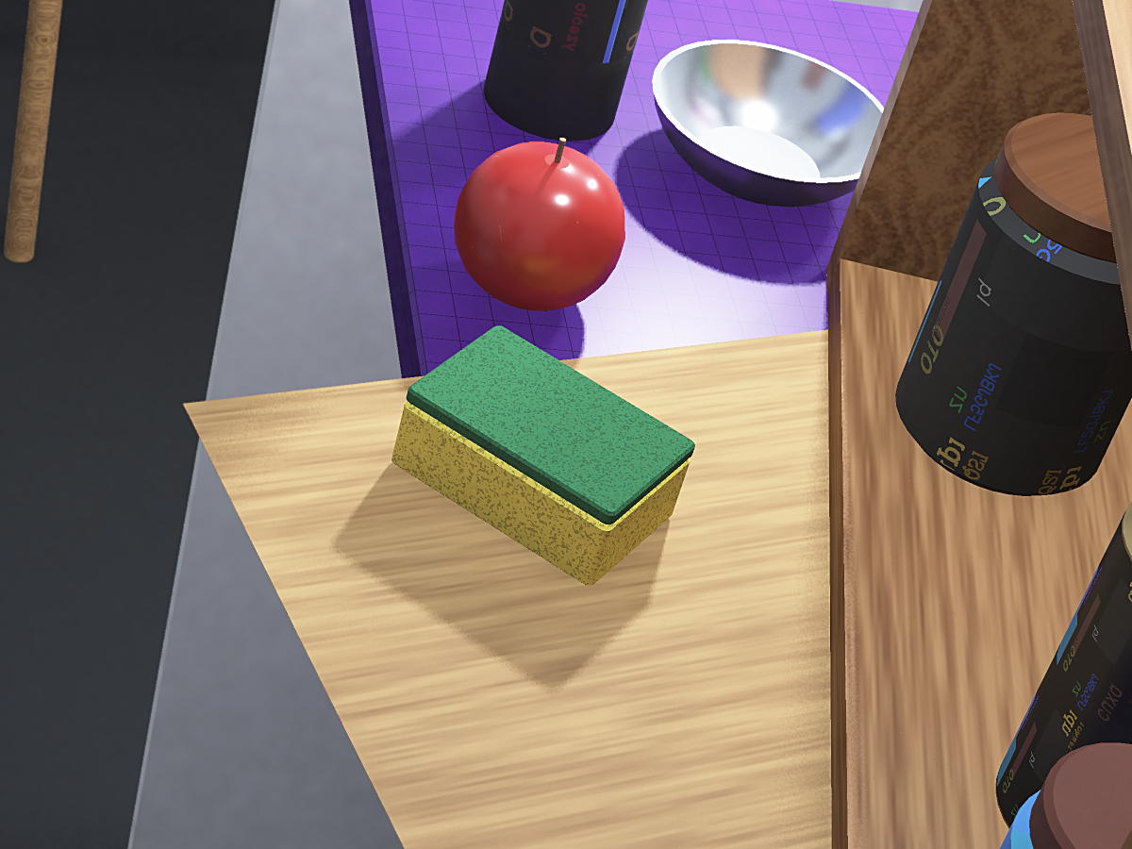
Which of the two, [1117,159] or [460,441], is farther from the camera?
[460,441]

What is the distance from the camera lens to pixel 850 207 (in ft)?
3.361

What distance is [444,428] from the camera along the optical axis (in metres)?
0.863

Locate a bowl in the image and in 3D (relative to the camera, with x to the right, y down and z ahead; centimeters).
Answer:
[765, 121], at (9.0, -13.7, 111.8)

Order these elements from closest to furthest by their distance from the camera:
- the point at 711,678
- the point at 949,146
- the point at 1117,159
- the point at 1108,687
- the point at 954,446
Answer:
the point at 1117,159 < the point at 1108,687 < the point at 711,678 < the point at 954,446 < the point at 949,146

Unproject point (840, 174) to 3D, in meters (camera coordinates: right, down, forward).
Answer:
(0.121, -0.110, 1.092)

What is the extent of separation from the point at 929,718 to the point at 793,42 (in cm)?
46.7

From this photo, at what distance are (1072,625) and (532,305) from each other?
28.3 cm

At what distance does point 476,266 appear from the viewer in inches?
37.49

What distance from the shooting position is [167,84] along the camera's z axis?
2641 millimetres

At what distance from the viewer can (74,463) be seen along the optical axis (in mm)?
2151

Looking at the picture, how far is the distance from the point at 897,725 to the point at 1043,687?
0.205 feet

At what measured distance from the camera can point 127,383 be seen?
224.9 cm

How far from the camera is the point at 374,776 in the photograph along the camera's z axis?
2.525 ft

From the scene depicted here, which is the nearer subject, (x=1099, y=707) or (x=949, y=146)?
(x=1099, y=707)

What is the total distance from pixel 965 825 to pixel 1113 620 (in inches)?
3.86

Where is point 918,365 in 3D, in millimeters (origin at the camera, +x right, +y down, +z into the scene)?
(132, -22, 925)

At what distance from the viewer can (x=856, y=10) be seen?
1234 millimetres
